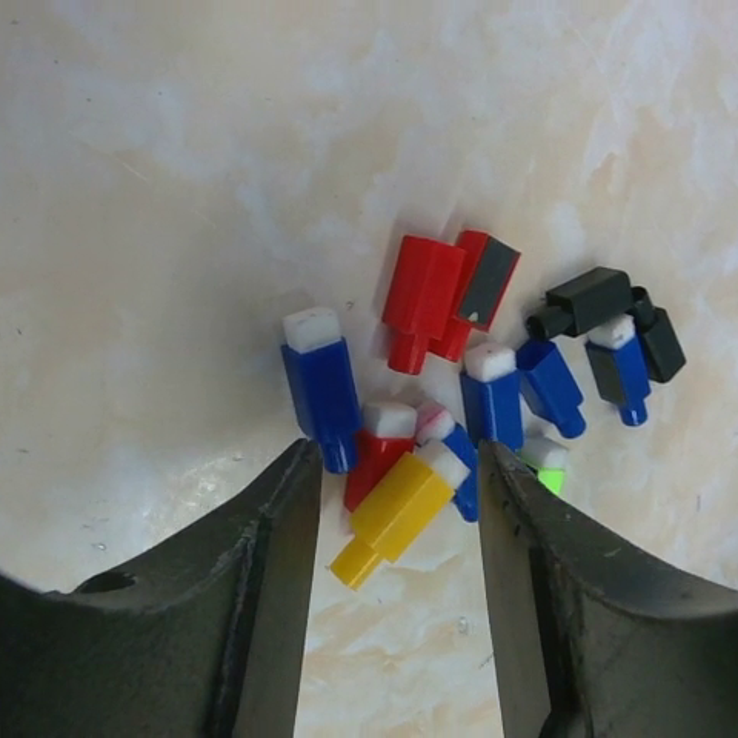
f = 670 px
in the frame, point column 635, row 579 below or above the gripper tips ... below
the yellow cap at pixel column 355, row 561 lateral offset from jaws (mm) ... 10 left
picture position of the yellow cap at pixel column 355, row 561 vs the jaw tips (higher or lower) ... lower
